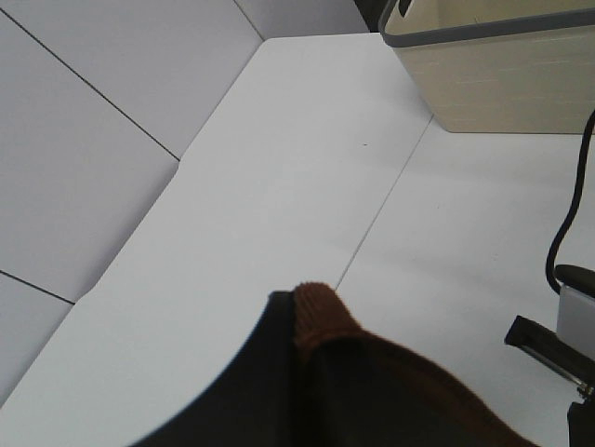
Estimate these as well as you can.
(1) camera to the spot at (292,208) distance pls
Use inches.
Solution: 32.7 inches
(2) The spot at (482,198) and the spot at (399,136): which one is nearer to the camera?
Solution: The spot at (482,198)
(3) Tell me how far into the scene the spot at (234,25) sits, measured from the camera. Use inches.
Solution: 45.3 inches
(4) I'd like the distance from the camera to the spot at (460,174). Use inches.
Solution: 26.4 inches
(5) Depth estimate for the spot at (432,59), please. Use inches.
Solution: 23.3 inches
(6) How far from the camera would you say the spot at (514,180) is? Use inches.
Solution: 24.5 inches
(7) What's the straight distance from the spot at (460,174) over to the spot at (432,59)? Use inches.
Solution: 6.9 inches
